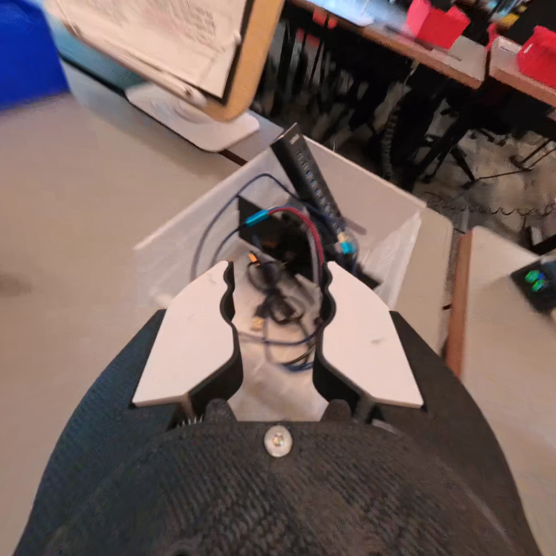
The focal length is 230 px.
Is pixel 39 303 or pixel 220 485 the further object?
pixel 39 303

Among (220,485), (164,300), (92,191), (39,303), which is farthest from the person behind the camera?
(92,191)

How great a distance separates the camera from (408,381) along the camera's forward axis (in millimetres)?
66

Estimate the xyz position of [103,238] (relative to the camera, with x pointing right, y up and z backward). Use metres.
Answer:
(-0.225, 0.051, -0.300)

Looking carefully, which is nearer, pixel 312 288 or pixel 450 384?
pixel 450 384

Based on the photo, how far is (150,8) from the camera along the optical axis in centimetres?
30.1

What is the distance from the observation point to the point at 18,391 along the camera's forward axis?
0.209 m

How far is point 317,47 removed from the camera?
2030mm

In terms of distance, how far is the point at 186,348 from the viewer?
0.075 m

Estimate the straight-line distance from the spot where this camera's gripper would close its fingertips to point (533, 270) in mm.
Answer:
474

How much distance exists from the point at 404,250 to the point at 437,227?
0.258 meters

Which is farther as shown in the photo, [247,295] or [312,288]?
[312,288]

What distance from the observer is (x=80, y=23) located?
0.328 meters

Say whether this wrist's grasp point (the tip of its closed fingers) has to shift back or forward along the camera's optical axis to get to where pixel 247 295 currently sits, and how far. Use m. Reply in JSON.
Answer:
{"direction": "forward", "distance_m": 0.157}

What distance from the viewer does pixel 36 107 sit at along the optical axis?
0.387 m

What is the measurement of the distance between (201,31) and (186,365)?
1.354 ft

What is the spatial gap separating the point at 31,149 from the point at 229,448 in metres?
0.512

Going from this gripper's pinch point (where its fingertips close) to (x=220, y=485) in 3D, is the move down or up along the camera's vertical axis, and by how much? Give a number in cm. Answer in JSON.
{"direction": "down", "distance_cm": 4.7}

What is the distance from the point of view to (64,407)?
0.689ft

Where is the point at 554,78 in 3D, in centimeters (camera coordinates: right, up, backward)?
(116.7, 84.3, -98.6)

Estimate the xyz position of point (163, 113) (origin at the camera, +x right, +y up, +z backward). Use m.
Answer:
(-0.220, 0.316, -0.447)

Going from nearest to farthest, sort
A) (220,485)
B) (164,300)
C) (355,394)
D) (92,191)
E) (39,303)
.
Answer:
(220,485) < (355,394) < (164,300) < (39,303) < (92,191)

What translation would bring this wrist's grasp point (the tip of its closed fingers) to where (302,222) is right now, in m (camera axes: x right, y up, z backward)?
(0.028, 0.057, -0.128)

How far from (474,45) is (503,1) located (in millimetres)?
1110

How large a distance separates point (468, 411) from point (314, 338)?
0.762 feet

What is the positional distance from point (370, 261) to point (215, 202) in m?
0.247

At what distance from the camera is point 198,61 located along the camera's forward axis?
30.9cm
